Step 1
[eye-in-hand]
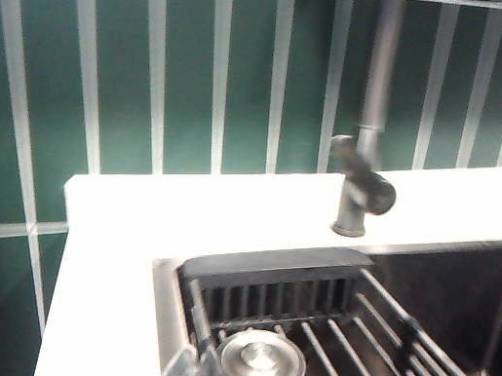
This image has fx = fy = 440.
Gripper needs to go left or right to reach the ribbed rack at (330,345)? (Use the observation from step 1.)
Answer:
Horizontally, the ribbed rack at (330,345) is offset from the gripper to the right.
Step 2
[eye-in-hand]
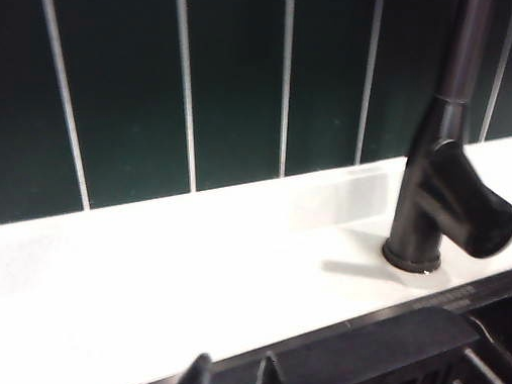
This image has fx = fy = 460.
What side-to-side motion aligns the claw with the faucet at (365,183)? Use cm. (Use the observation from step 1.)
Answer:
Taken left-right from the claw, the faucet at (365,183) is located 14 cm to the right.
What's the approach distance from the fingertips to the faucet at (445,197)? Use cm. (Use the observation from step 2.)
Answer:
Ignoring sideways offset, the faucet at (445,197) is ahead of the fingertips along the gripper's pointing direction by 21 cm.
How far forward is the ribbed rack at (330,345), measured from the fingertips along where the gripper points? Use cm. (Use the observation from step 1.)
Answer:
Looking down the gripper's axis, the fingertips are behind the ribbed rack at (330,345) by 27 cm.
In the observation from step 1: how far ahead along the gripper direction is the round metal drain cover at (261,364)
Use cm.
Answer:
The approach depth from the fingertips to the round metal drain cover at (261,364) is about 22 cm.
